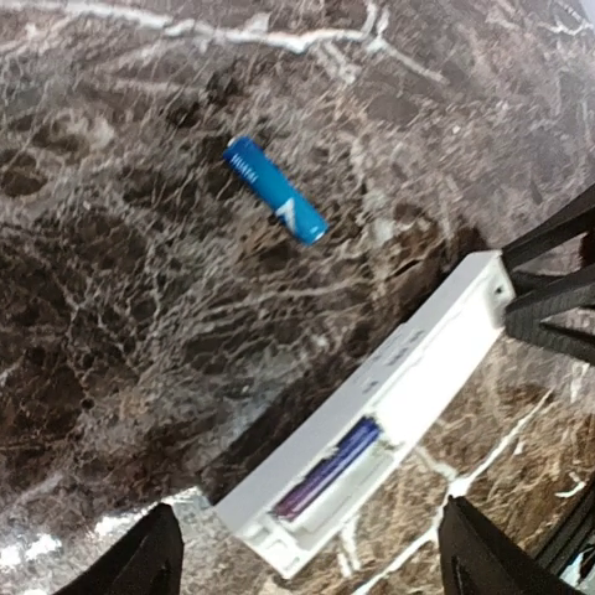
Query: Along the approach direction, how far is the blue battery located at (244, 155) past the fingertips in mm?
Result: Roughly 72 millimeters.
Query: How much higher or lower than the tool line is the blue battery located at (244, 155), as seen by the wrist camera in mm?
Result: 76 millimeters up.
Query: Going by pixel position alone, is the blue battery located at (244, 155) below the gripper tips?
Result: No.
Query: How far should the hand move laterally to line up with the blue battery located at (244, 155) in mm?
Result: 21 millimeters to the left.
